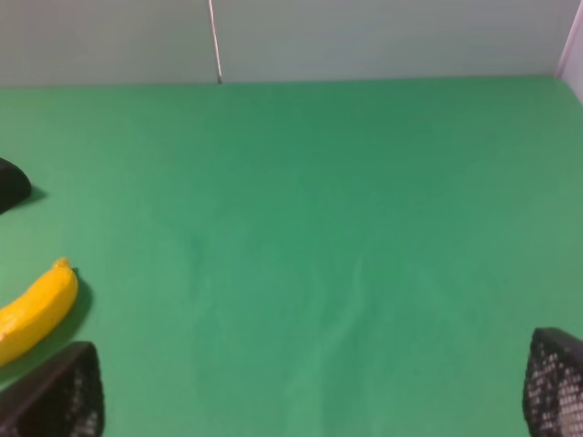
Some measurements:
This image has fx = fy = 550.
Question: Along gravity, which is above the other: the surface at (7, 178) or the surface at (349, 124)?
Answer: The surface at (7, 178)

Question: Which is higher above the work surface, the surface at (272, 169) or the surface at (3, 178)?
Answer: The surface at (3, 178)

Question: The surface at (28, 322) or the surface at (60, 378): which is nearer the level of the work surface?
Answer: The surface at (28, 322)

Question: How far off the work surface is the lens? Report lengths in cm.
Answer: Around 36.8 centimetres

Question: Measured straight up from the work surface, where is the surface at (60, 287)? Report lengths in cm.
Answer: Around 2.1 centimetres

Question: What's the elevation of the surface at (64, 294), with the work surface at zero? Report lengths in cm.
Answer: Around 1.7 centimetres

